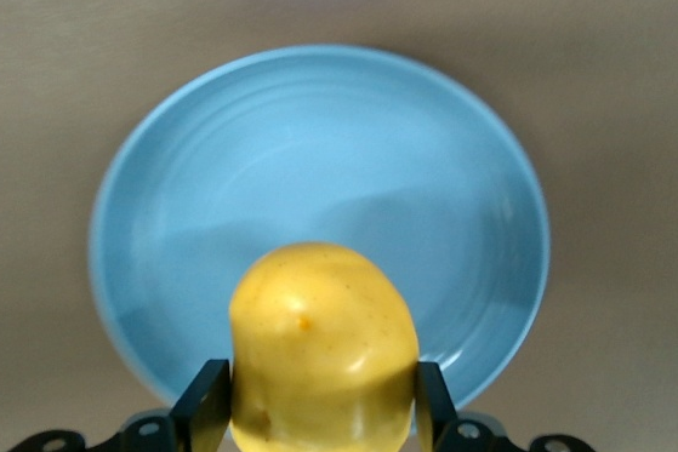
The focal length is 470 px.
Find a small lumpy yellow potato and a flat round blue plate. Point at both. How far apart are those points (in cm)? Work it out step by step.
Small lumpy yellow potato: pixel (323, 366), depth ≈ 13.8 cm
Flat round blue plate: pixel (461, 175), depth ≈ 21.0 cm
Difference across the image ≈ 8.4 cm
Depth difference = 21.0 - 13.8 = 7.2 cm
Total distance = √(difference across the image² + depth difference²) = √(8.4² + 7.2²) = 11.1 cm
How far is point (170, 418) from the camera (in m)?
0.12
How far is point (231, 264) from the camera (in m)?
0.23
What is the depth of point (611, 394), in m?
0.27
